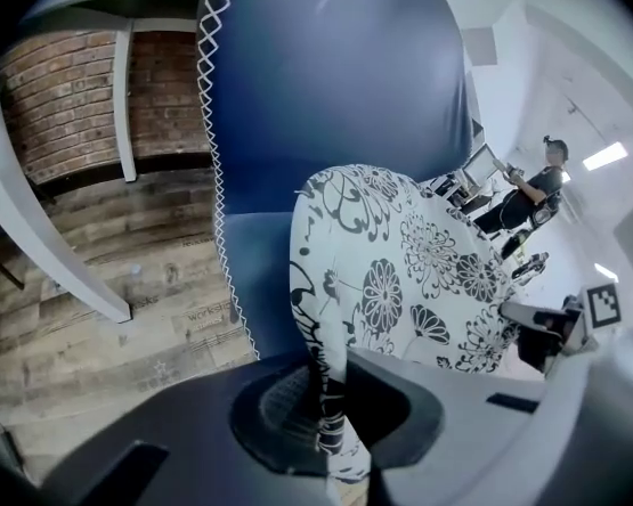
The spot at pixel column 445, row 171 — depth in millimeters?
300 mm
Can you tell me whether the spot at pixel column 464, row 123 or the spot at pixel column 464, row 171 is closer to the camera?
the spot at pixel column 464, row 123
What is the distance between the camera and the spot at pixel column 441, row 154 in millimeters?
256 mm
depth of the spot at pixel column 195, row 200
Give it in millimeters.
698 mm
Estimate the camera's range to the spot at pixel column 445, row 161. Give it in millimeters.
274 mm
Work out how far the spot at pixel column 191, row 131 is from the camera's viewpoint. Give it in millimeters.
656 mm
